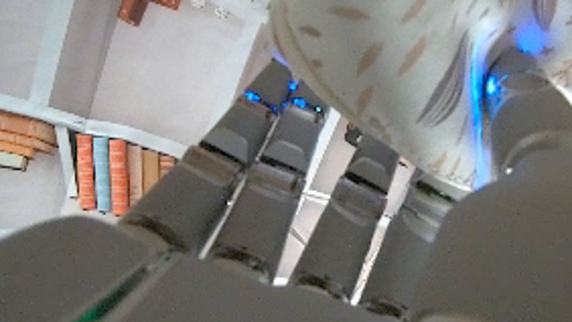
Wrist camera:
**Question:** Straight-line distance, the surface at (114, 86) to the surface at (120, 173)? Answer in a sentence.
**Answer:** Measured point to point, the surface at (114, 86) and the surface at (120, 173) are 11 centimetres apart.

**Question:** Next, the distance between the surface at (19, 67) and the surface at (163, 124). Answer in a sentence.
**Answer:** The 3D distance between the surface at (19, 67) and the surface at (163, 124) comes to 15 centimetres.

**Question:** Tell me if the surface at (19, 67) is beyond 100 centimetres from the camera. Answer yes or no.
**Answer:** no

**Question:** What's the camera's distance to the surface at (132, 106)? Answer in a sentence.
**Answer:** In camera coordinates, the surface at (132, 106) has a depth of 63 centimetres.

